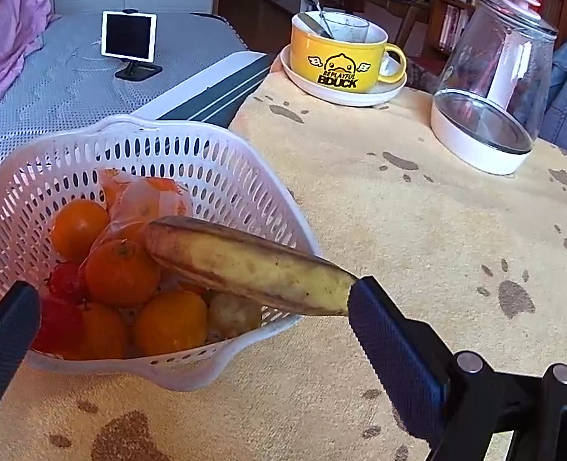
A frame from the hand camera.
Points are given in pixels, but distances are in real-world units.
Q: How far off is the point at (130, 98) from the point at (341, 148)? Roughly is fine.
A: 92 cm
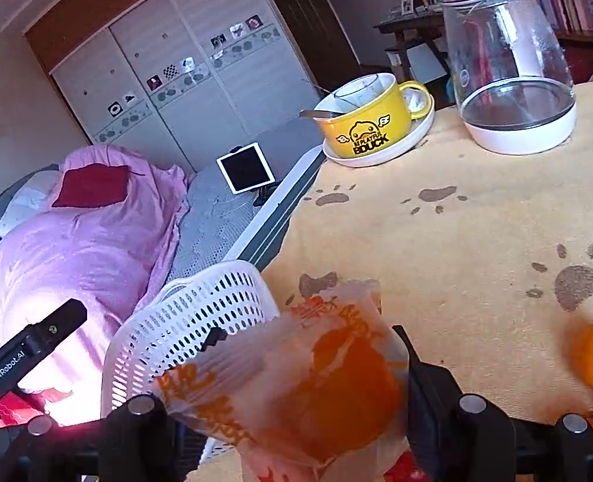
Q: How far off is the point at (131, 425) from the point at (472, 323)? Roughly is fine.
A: 23 cm
